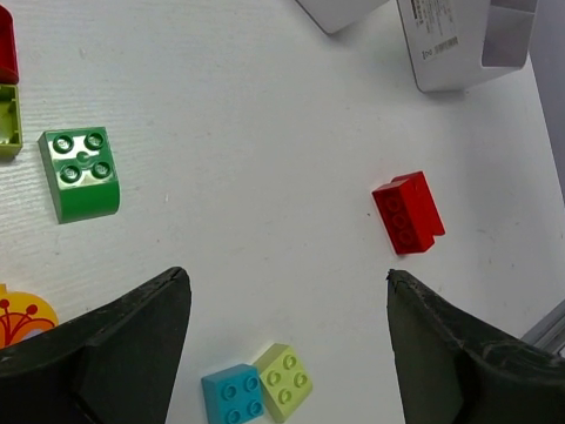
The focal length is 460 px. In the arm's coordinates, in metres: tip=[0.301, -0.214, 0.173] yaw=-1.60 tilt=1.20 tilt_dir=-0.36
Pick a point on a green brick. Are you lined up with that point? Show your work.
Green brick: at (79, 161)
Going straight down, the gripper lands at: (121, 296)
Offset right in the picture ≈ -0.036 m
Offset up in the picture ≈ 0.070 m
Picture right, in the arm's axes = (cos(yaw), sin(yaw)) = (cos(-1.60), sin(-1.60)) = (-0.029, -1.000)
Picture up, in the arm's axes = (-sin(yaw), cos(yaw)) = (1.000, -0.029)
Move = offset right × picture right + offset up × picture up = -0.036 × (-0.029, -1.000) + 0.070 × (1.000, -0.029) = (0.071, 0.034) m
Target = tip + move = (0.301, -0.214) + (0.071, 0.034) = (0.372, -0.180) m
Distance to move = √(0.071² + 0.034²) = 0.079 m
Lined up (within 0.02 m)? 0.079 ≥ 0.02, so no
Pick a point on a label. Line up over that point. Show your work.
Label: at (436, 35)
Going straight down, the gripper lands at: (121, 296)
Offset right in the picture ≈ 0.260 m
Offset up in the picture ≈ 0.257 m
Picture right, in the arm's axes = (cos(yaw), sin(yaw)) = (cos(-1.60), sin(-1.60)) = (-0.029, -1.000)
Picture up, in the arm's axes = (-sin(yaw), cos(yaw)) = (1.000, -0.029)
Move = offset right × picture right + offset up × picture up = 0.260 × (-0.029, -1.000) + 0.257 × (1.000, -0.029) = (0.249, -0.267) m
Target = tip + move = (0.301, -0.214) + (0.249, -0.267) = (0.550, -0.481) m
Distance to move = √(0.249² + (-0.267)²) = 0.365 m
Already lined up (within 0.02 m)? 0.365 ≥ 0.02, so no
